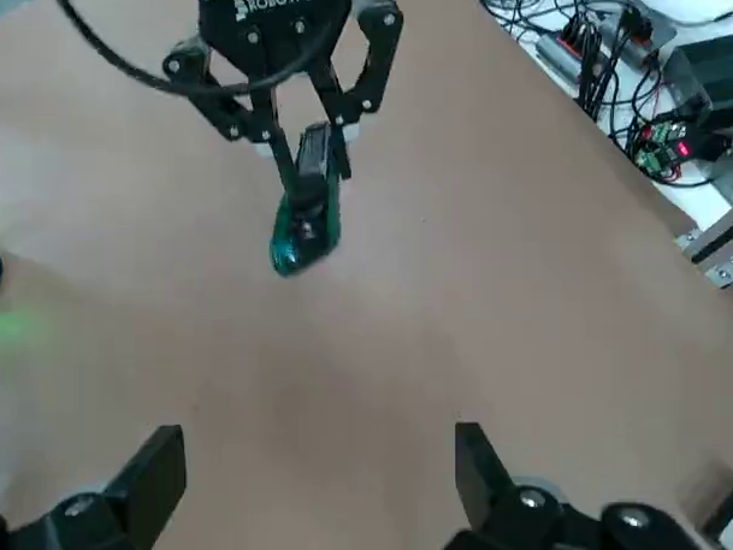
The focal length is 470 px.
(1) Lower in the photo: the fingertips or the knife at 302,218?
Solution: the fingertips
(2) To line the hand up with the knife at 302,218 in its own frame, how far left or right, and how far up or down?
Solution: 0.019 m left and 0.067 m up
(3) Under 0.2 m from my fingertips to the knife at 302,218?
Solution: yep
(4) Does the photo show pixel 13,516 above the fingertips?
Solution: nope
